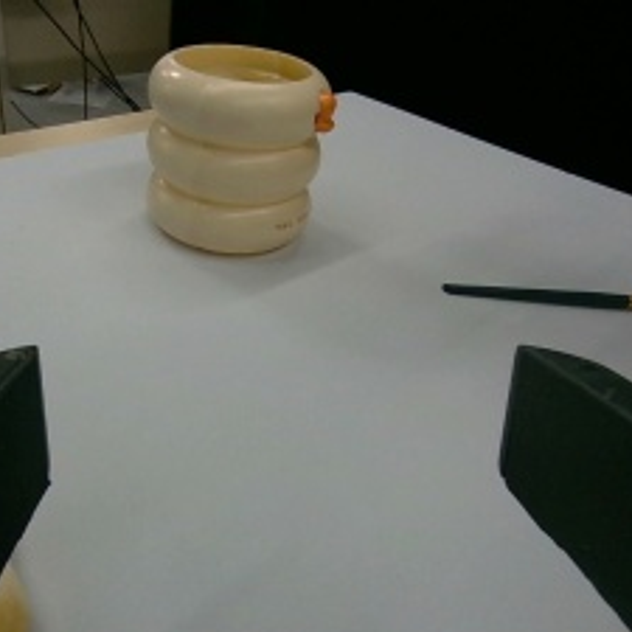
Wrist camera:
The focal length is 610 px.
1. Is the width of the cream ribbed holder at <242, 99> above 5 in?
No.
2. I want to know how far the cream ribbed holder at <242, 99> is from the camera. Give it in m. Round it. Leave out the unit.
0.30
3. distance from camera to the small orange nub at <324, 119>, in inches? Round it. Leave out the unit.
13
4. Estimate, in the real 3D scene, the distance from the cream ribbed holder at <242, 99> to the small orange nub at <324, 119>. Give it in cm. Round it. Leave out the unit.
5
